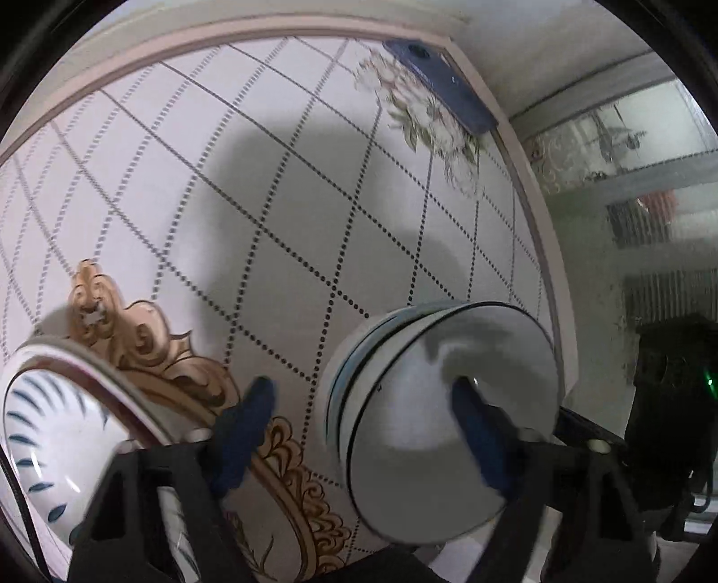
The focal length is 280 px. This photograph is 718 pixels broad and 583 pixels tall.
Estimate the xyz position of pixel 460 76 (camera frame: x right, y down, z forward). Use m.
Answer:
(0.124, -0.284, 0.240)

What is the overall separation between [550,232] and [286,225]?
307 mm

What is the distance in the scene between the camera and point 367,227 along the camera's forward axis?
184mm

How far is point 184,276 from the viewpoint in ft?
0.459

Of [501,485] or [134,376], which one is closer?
[501,485]

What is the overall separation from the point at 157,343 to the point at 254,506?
12.9cm

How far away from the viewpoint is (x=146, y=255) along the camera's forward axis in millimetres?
130

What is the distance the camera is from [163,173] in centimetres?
13.3

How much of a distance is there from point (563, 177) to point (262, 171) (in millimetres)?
432

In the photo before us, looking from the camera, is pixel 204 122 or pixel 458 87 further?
pixel 458 87

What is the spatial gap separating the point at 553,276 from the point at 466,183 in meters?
0.164

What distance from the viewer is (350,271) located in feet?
0.585

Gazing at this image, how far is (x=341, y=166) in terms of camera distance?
0.179 m

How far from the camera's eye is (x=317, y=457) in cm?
16.4

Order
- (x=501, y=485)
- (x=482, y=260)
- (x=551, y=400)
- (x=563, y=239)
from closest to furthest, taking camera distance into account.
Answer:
(x=501, y=485), (x=551, y=400), (x=482, y=260), (x=563, y=239)

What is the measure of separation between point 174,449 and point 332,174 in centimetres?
18.2

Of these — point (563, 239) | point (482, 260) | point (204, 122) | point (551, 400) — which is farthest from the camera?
point (563, 239)

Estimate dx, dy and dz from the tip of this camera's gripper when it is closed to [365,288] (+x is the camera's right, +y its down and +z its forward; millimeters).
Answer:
(3, -45, 51)

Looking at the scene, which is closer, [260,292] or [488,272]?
[260,292]

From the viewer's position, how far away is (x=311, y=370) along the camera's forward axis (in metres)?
0.167

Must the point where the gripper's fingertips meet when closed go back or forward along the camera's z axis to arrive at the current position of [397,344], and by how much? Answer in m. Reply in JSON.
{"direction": "back", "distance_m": 0.043}

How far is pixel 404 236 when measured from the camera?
195mm

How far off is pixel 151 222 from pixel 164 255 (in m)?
0.026

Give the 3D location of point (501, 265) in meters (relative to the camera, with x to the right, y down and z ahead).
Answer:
(0.132, -0.036, 0.234)

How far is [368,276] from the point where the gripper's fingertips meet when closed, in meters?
0.075

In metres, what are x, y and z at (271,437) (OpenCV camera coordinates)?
(-0.057, 0.085, 0.154)

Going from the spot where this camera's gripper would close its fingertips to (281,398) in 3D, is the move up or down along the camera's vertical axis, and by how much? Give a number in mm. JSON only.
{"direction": "down", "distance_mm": 24}
